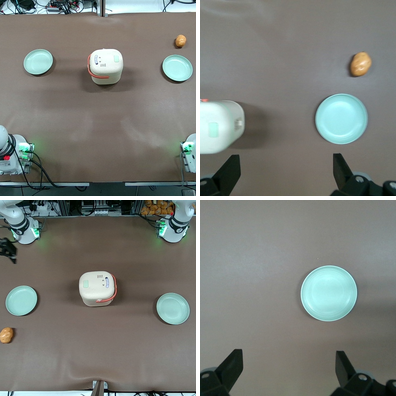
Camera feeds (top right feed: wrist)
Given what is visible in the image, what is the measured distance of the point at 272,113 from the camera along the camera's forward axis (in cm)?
64.6

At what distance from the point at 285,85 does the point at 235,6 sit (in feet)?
1.242

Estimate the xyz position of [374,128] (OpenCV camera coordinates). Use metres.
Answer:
(0.309, 0.122, 0.635)

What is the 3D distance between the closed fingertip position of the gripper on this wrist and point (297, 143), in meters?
0.509

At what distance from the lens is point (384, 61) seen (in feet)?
2.046

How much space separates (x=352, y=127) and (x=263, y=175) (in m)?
0.418

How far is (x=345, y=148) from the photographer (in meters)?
0.641

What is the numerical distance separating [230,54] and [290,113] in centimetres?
34.3

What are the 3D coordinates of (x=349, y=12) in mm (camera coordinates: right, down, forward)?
(205, -341, 621)

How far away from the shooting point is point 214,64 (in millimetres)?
646

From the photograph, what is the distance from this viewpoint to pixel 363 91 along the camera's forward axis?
2.070ft

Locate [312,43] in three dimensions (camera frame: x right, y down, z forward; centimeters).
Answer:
(5.7, -22.0, 63.0)

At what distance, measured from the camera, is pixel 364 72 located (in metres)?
0.588

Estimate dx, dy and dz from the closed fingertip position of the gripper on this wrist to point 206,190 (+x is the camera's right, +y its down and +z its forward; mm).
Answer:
(-42, -2, -67)

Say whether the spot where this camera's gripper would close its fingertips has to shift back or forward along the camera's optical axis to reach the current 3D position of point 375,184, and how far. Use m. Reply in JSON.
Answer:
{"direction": "back", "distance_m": 0.059}

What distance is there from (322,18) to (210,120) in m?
0.549

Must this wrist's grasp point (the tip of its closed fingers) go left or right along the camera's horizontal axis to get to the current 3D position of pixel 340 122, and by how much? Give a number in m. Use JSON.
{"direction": "right", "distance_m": 0.181}

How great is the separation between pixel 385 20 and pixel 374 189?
2.310ft

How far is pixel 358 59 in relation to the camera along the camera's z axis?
22.87 inches

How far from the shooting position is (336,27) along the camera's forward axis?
625mm

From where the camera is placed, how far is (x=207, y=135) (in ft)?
1.540

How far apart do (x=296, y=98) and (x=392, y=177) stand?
1.672 ft
